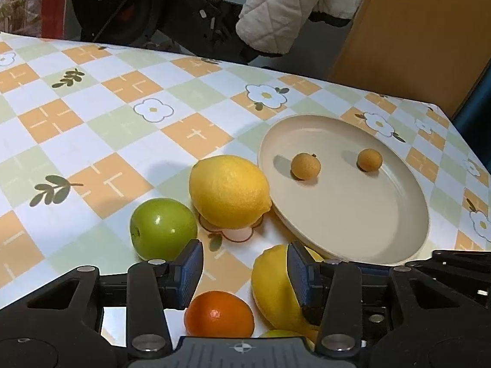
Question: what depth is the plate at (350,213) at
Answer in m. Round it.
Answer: 0.30 m

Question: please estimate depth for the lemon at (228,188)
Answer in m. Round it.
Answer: 0.23 m

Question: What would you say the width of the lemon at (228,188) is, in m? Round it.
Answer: 0.06 m

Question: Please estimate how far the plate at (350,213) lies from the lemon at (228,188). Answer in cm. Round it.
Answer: 14 cm

